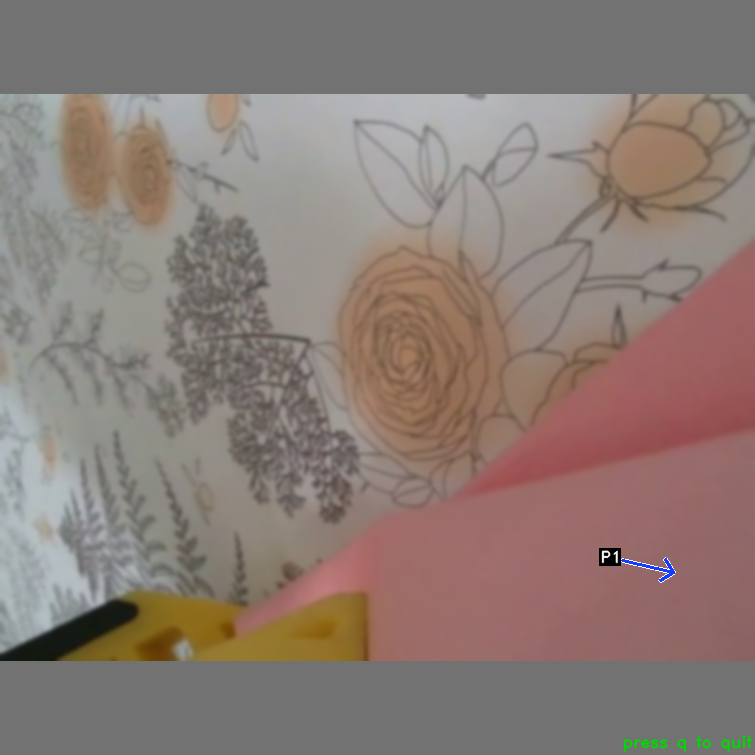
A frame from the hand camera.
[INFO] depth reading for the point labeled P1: 2.4 inches
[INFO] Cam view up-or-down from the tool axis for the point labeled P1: Up
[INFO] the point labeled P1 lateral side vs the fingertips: Right
